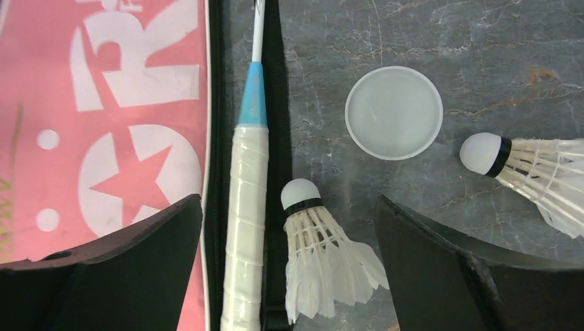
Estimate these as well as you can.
Suppose the image is mirrored top-to-bottom; is the white shuttlecock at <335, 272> then positioned higher in it than the white round lid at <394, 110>?
=> Yes
Would the part of the pink bag at <104, 91> be in the half of this photo touching the neighbouring image if the neighbour went on the right?
=> No
Where would you grab the pink bag at <104, 91>, its left or right side, to pull it in toward the middle of the image?
=> Right
Would the white round lid get closer to the centre if the camera's view shifted right?
=> Yes
If the gripper moved sideways into the white round lid, which side of the gripper, right or left, would lead into the contact, as the camera sees it?
=> Right
